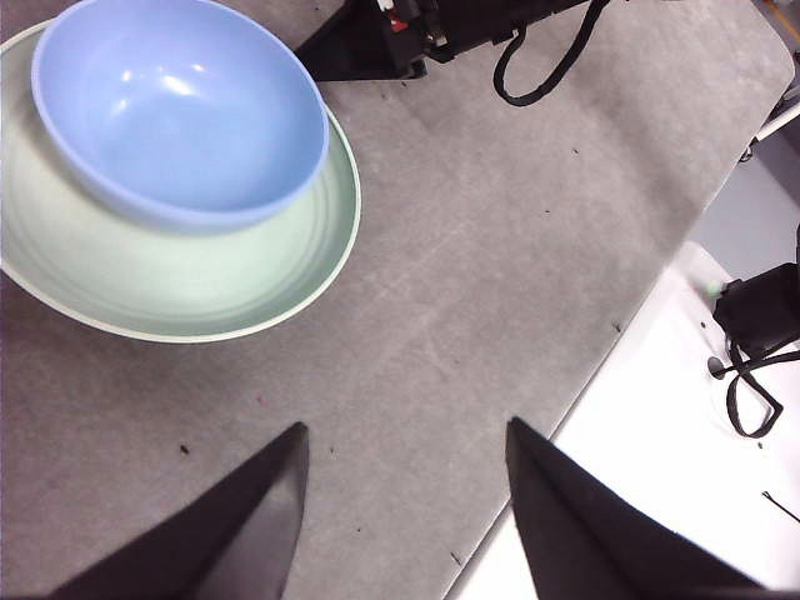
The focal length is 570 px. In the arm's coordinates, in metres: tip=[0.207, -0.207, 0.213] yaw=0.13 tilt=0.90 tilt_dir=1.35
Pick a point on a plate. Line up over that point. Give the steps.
Plate: pixel (131, 280)
Going straight down, the gripper lands at: (261, 525)
Offset right in the image: about -0.079 m
Offset up in the image: about 0.107 m
Image right, in the arm's axes = (cos(yaw), sin(yaw)) = (cos(0.13), sin(0.13)) = (0.992, 0.130)
Image up, in the arm's axes = (-sin(yaw), cos(yaw)) = (-0.130, 0.992)
Move = offset right * image right + offset up * image up = -0.079 * (0.992, 0.130) + 0.107 * (-0.130, 0.992) = (-0.092, 0.096) m
New position = tip + move = (0.207, -0.207) + (-0.092, 0.096) = (0.115, -0.111) m
Distance to move = sqrt((-0.092)^2 + 0.096^2) = 0.133 m
Lined up before the move (within 0.02 m)? 0.133 >= 0.02, so no
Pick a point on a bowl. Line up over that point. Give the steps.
Bowl: pixel (184, 115)
Going straight down, the gripper lands at: (261, 525)
Offset right in the image: about -0.071 m
Offset up in the image: about 0.206 m
Image right, in the arm's axes = (cos(yaw), sin(yaw)) = (cos(0.13), sin(0.13)) = (0.992, 0.130)
Image up, in the arm's axes = (-sin(yaw), cos(yaw)) = (-0.130, 0.992)
Move = offset right * image right + offset up * image up = -0.071 * (0.992, 0.130) + 0.206 * (-0.130, 0.992) = (-0.097, 0.195) m
New position = tip + move = (0.207, -0.207) + (-0.097, 0.195) = (0.110, -0.012) m
Distance to move = sqrt((-0.097)^2 + 0.195^2) = 0.218 m
Lined up before the move (within 0.02 m)? 0.218 >= 0.02, so no
